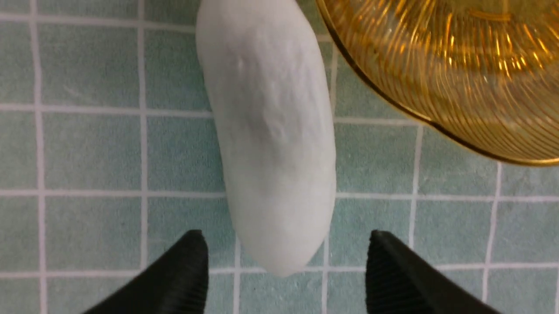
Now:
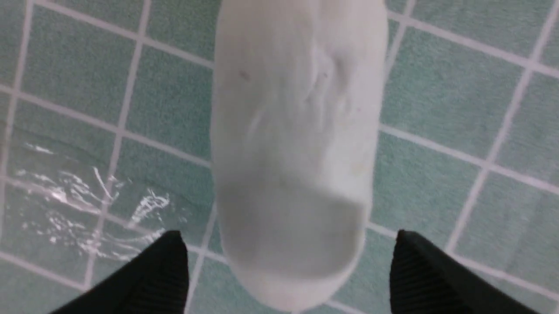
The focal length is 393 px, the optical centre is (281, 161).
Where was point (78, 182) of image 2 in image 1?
out of view
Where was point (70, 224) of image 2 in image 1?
out of view
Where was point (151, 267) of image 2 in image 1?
on the gripper
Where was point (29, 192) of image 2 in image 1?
out of view
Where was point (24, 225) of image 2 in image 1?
out of view
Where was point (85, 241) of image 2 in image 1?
out of view
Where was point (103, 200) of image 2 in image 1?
out of view
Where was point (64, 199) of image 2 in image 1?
out of view
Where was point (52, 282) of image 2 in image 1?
out of view
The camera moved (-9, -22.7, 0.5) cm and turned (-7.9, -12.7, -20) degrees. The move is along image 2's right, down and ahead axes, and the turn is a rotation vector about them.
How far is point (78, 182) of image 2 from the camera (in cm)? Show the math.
Match in image 1: out of view, so can't triangulate
Estimated depth: about 17.7 cm
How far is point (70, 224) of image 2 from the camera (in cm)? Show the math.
Match in image 1: out of view, so can't triangulate
Estimated depth: about 18.1 cm
